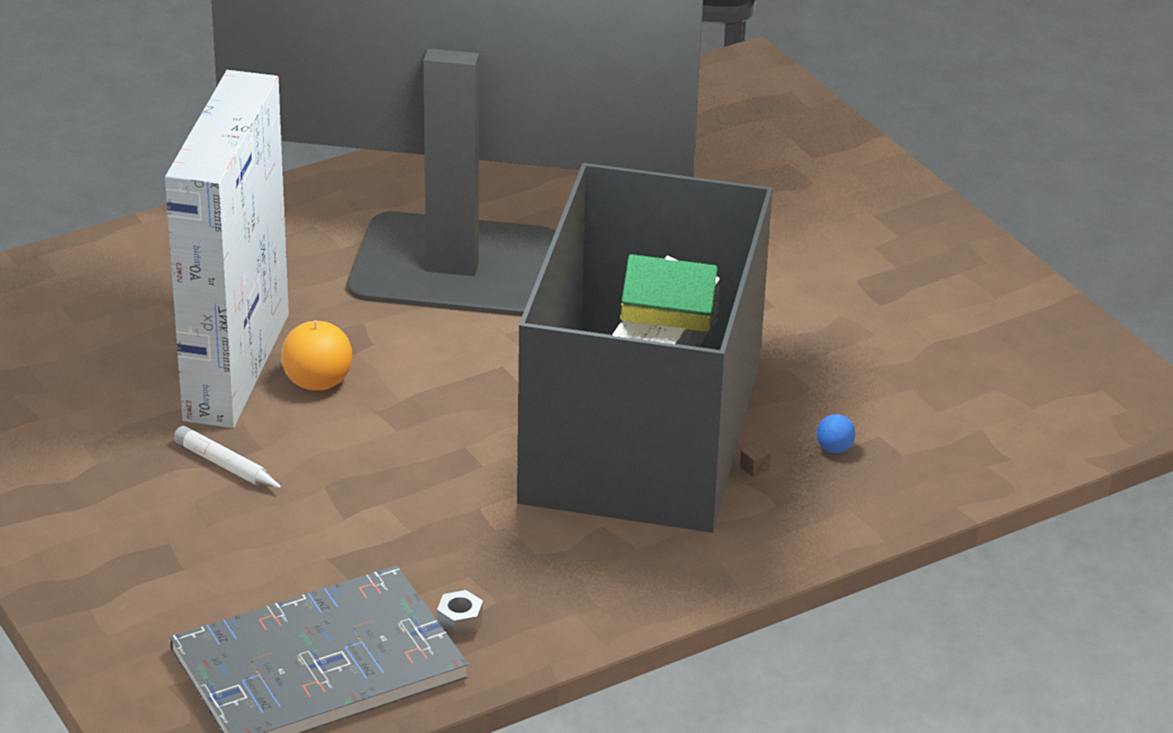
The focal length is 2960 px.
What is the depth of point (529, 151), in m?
3.203
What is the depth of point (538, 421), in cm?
290.4
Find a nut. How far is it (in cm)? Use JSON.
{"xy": [463, 607], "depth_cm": 283.0}
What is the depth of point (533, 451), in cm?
292.7
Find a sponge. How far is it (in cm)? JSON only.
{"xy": [668, 292], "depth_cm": 294.9}
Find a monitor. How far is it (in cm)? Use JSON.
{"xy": [471, 112], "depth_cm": 315.3}
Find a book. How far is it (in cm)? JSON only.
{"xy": [319, 656], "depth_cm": 275.5}
